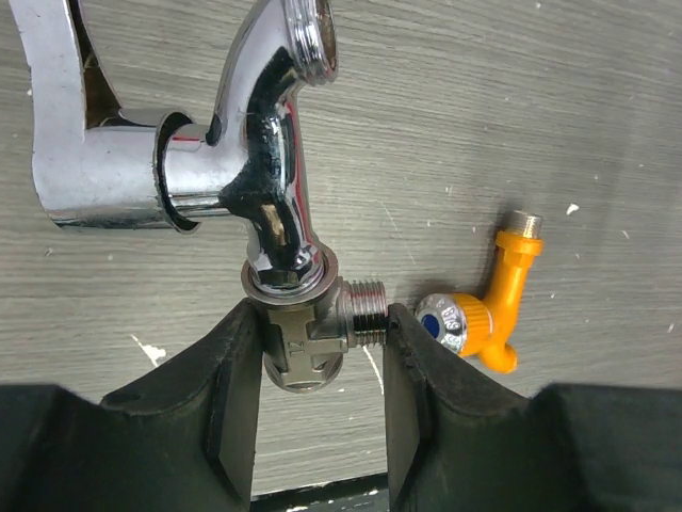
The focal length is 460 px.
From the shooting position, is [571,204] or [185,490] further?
[571,204]

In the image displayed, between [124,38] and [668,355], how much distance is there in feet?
1.584

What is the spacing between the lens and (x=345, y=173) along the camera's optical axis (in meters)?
0.243

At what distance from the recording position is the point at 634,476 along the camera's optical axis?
0.031m

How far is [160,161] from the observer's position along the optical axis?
9.2 cm

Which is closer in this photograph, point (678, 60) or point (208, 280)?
point (208, 280)

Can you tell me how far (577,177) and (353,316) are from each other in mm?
253

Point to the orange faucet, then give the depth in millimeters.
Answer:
(498, 309), 285 millimeters

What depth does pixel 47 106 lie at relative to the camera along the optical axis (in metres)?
0.092

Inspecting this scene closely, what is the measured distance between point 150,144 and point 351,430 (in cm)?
24.5

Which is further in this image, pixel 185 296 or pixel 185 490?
pixel 185 296

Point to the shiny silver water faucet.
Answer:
(274, 203)

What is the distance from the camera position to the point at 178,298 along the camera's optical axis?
224 mm

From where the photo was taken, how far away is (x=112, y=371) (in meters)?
0.221

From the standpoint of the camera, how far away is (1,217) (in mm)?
185

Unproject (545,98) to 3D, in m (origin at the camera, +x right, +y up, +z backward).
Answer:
(0.124, 0.095, -0.283)

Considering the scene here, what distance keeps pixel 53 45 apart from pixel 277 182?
0.055m

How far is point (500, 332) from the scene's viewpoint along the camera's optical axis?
11.29 inches

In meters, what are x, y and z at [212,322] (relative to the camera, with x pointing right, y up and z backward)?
(-0.066, -0.034, -0.235)
